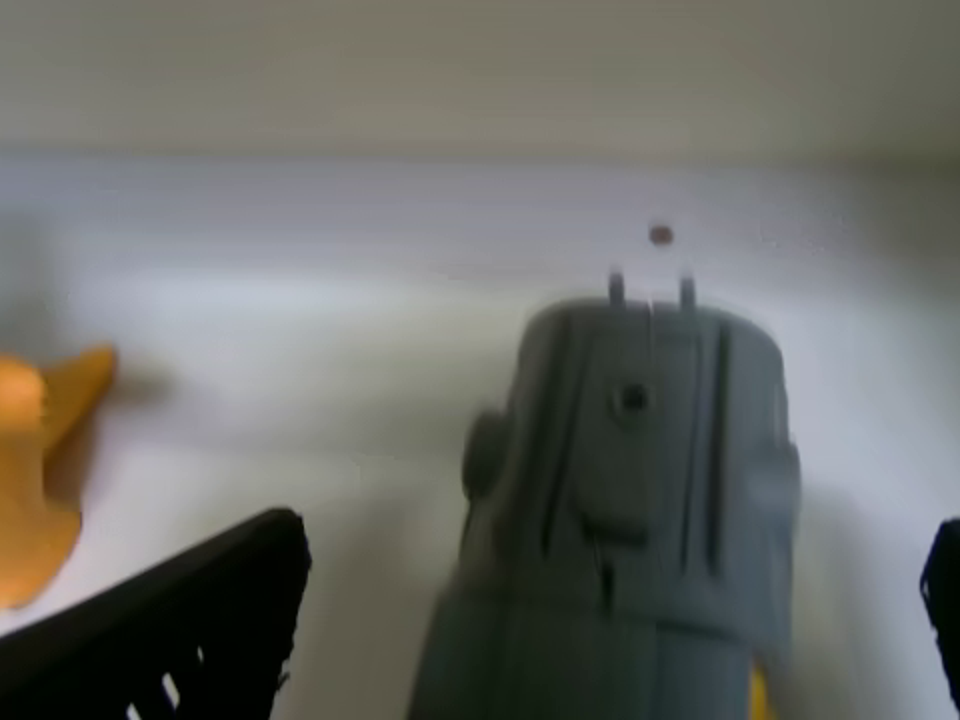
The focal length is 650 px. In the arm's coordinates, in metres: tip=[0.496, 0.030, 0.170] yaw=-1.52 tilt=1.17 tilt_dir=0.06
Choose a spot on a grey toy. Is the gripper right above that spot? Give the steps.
Grey toy: pixel (635, 401)
Where the gripper would land: (579, 601)
Gap right in the picture ≈ 0.008 m
Gap up in the picture ≈ 0.017 m
Picture right, in the arm's axes = (cos(yaw), sin(yaw)) = (cos(-1.52), sin(-1.52)) = (0.051, -0.999)
Picture up, in the arm's axes = (-sin(yaw), cos(yaw)) = (0.999, 0.051)
Move = gap right × picture right + gap up × picture up = 0.008 × (0.051, -0.999) + 0.017 × (0.999, 0.051) = (0.017, -0.007) m
Goal = tip + move = (0.496, 0.030) + (0.017, -0.007) = (0.513, 0.023) m
Distance to move = √(0.017² + (-0.007)²) = 0.018 m
Lined up (within 0.02 m)? 0.018 < 0.02, so yes
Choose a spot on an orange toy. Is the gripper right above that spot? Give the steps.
Orange toy: pixel (3, 479)
Where the gripper would land: (579, 601)
Gap right in the picture ≈ -0.125 m
Gap up in the picture ≈ 0.027 m
Picture right, in the arm's axes = (cos(yaw), sin(yaw)) = (cos(-1.52), sin(-1.52)) = (0.051, -0.999)
Picture up, in the arm's axes = (-sin(yaw), cos(yaw)) = (0.999, 0.051)
Move = gap right × picture right + gap up × picture up = -0.125 × (0.051, -0.999) + 0.027 × (0.999, 0.051) = (0.021, 0.126) m
Goal = tip + move = (0.496, 0.030) + (0.021, 0.126) = (0.517, 0.156) m
Distance to move = √(0.021² + 0.126²) = 0.128 m
Lined up (within 0.02 m)? 0.128 ≥ 0.02, so no
